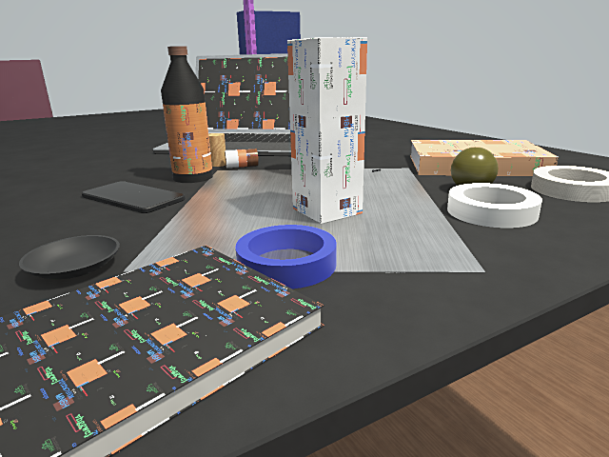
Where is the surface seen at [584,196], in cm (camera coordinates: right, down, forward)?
(38.9, -4.4, 59.9)

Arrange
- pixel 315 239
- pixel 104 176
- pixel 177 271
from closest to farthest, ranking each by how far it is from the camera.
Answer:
pixel 177 271 < pixel 315 239 < pixel 104 176

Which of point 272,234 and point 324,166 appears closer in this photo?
point 272,234

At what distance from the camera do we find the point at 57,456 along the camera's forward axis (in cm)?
21.1

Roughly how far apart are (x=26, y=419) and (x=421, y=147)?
2.412ft

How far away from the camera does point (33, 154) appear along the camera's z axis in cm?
99.7

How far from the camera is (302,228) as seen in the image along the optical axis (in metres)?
0.468

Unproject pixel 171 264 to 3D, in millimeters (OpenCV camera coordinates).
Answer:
(-125, 34, 405)

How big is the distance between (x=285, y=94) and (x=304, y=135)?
641 millimetres

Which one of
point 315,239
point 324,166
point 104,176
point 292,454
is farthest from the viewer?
point 104,176

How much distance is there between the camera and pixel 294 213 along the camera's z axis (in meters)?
0.582

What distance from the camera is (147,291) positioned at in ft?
1.173

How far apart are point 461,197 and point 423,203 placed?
0.065 m

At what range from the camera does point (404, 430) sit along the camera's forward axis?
130.5cm

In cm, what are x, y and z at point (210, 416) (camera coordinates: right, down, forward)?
(-5.6, 11.2, 25.7)

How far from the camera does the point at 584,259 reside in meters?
0.437

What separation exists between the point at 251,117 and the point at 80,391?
3.191 ft

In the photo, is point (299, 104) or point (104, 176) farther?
point (104, 176)

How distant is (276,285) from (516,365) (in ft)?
4.949

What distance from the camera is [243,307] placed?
1.091ft

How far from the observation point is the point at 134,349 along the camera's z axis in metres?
0.286

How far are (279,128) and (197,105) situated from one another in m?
0.444
